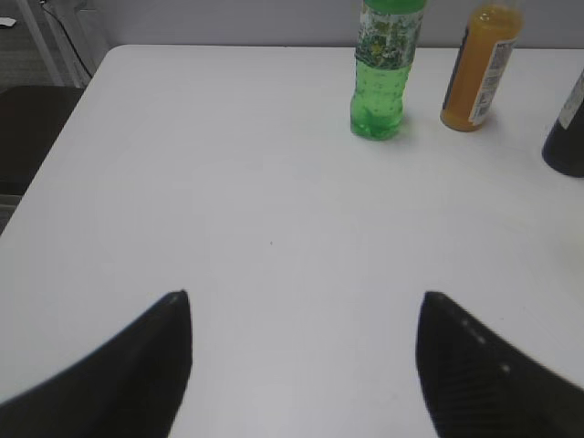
Should a rope on the soda bottle at x=382, y=77 be pulled rightwards to centre it in the frame?

No

Which way, right or left, should you tell someone standing behind the camera and facing the same way to turn so the soda bottle at x=382, y=77 is straight ahead?

Right

Looking at a transparency of this image from the side where it reads correctly, is the wine bottle at x=566, y=137 to the right or left?

Right

